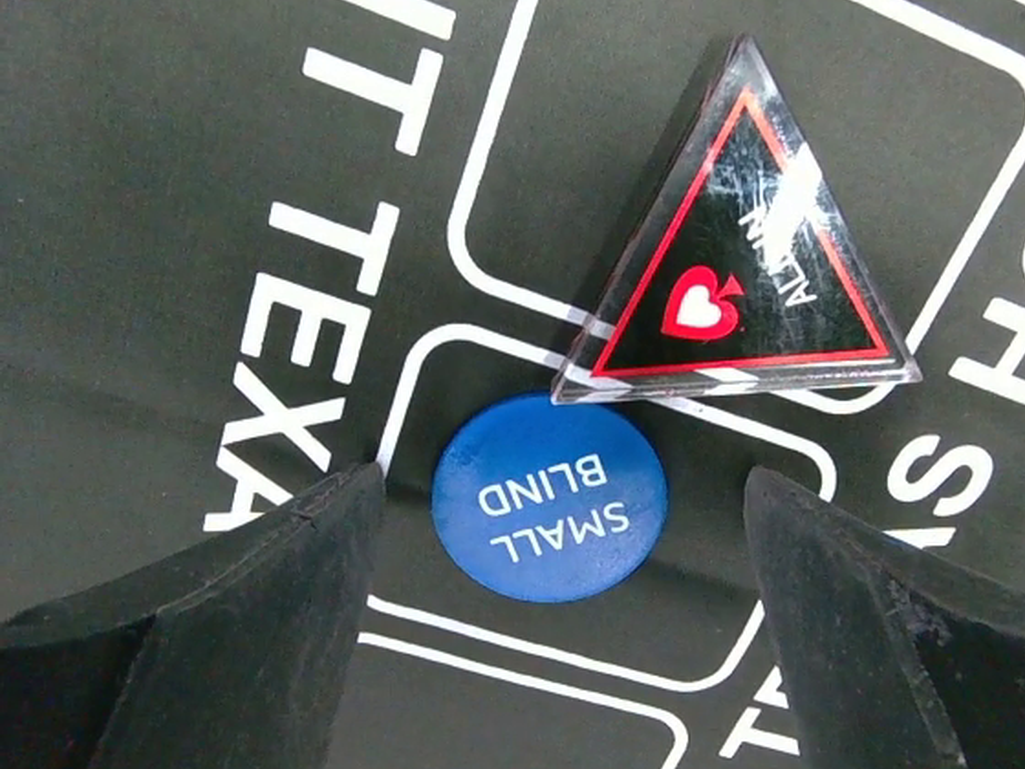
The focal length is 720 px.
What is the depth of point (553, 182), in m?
0.13
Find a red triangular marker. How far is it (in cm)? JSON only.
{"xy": [742, 253], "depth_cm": 12.9}
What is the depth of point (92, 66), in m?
0.12
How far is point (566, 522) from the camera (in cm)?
15.2
